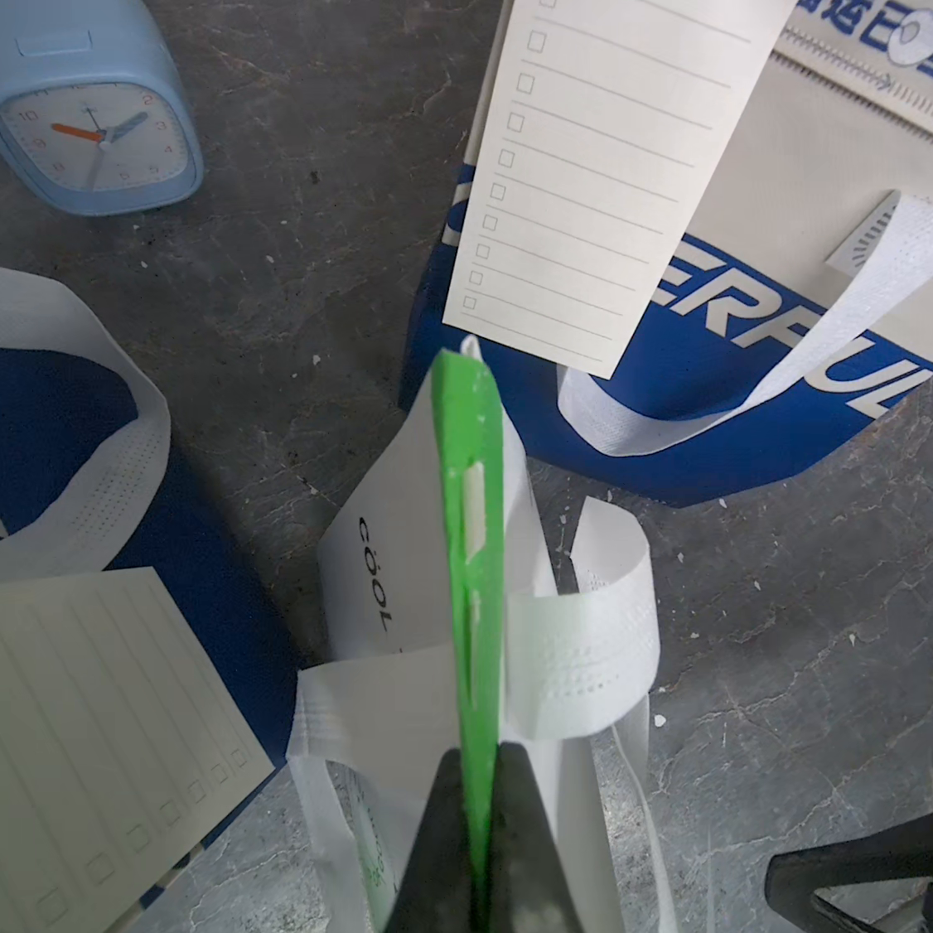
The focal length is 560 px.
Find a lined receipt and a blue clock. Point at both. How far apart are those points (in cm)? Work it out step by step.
Lined receipt: pixel (626, 76), depth ~ 15.3 cm
Blue clock: pixel (84, 114), depth ~ 28.2 cm
Difference across the image ~ 25.1 cm
Depth difference = 28.2 - 15.3 = 12.9 cm
Straight-line distance = sqrt(difference across the image**2 + depth difference**2) = sqrt(25.1**2 + 12.9**2) = 28.2 cm
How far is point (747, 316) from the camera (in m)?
0.216
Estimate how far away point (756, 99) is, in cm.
16.2
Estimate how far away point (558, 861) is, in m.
0.071
